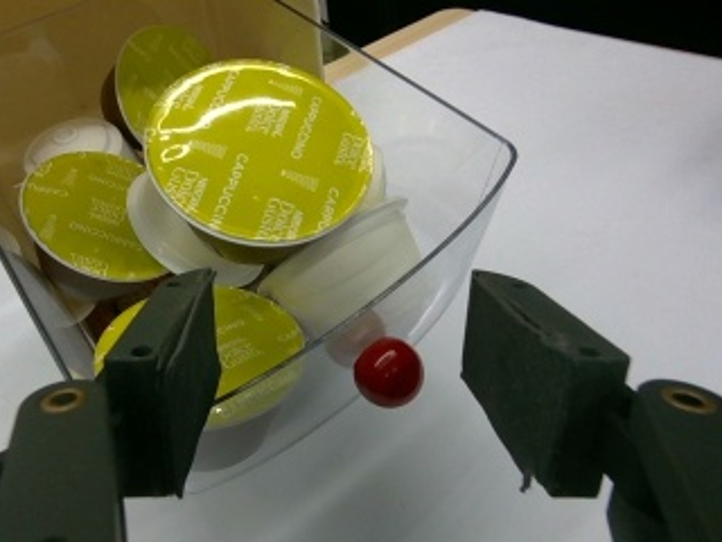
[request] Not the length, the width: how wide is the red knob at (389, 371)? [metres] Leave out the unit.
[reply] 0.016
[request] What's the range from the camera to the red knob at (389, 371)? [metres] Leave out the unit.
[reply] 0.115
